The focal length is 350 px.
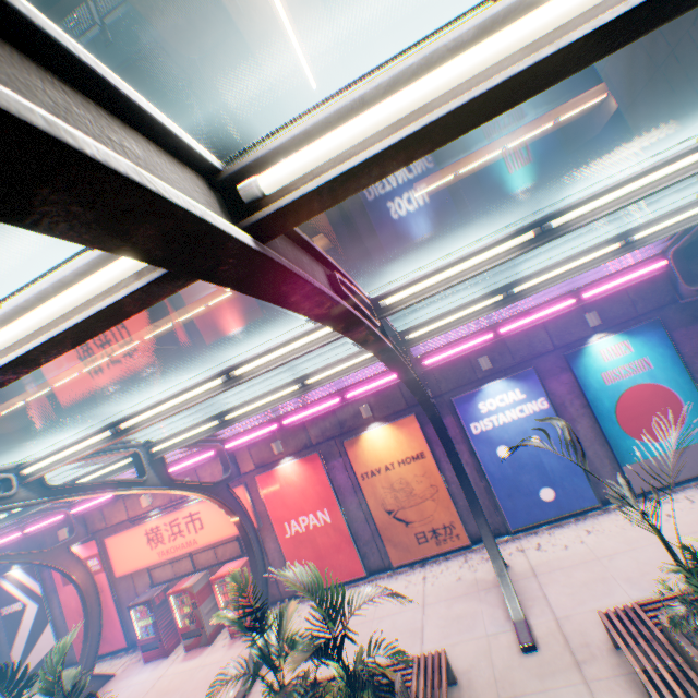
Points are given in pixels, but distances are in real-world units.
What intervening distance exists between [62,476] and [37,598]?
5.05 meters

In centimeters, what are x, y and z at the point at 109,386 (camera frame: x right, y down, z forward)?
(-2872, 451, 4188)

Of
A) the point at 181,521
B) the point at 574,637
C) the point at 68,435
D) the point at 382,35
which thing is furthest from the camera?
the point at 68,435

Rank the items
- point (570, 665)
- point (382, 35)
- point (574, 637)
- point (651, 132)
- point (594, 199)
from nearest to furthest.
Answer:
1. point (594, 199)
2. point (570, 665)
3. point (574, 637)
4. point (382, 35)
5. point (651, 132)

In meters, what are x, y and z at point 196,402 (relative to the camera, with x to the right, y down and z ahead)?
(-2.44, 0.86, 5.59)

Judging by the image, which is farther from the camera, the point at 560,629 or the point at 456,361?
the point at 456,361

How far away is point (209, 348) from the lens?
38188 millimetres

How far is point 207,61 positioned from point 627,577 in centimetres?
1461

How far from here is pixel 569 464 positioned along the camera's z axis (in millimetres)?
10328

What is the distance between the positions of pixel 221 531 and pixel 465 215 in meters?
56.0

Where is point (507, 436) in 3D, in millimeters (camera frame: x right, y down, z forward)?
(4884, 2702, 10742)

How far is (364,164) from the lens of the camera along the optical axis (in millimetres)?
1330

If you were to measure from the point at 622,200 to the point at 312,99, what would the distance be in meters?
6.72

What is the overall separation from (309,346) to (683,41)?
11.2 meters

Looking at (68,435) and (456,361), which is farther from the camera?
(68,435)

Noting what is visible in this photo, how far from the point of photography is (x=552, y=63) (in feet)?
3.99

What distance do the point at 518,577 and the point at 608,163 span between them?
20987 millimetres

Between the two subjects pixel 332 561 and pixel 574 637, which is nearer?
pixel 574 637

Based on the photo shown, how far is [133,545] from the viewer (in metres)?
13.6

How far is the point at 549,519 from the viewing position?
10.5m

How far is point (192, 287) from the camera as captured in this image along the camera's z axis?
754 inches

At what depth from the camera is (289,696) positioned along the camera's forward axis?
5.51m

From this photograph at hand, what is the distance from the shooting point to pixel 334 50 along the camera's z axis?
7.02m
